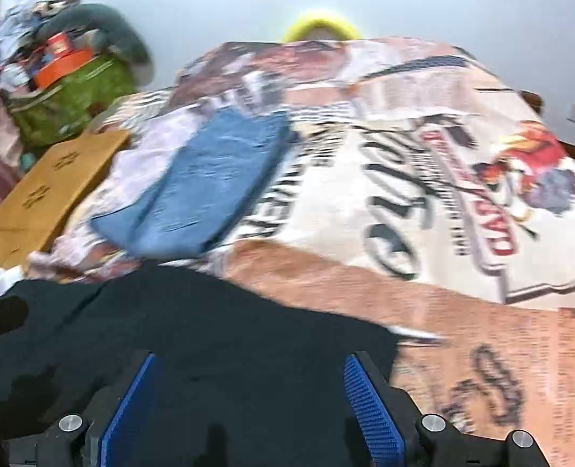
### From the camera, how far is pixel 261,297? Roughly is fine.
0.26 m

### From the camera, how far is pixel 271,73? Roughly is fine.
0.62 m

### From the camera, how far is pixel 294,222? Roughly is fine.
0.33 m

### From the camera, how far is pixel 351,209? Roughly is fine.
0.33 m

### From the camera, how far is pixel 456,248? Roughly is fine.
0.30 m

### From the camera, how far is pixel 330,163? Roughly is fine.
0.38 m

